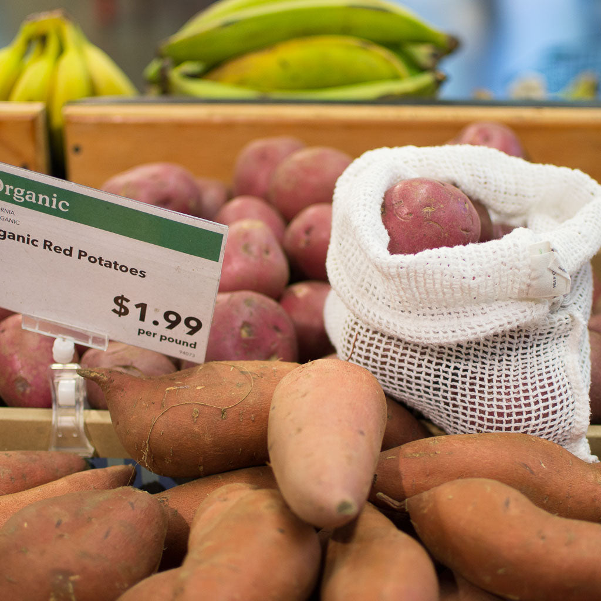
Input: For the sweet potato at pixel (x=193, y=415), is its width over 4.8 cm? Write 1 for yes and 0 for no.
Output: 1
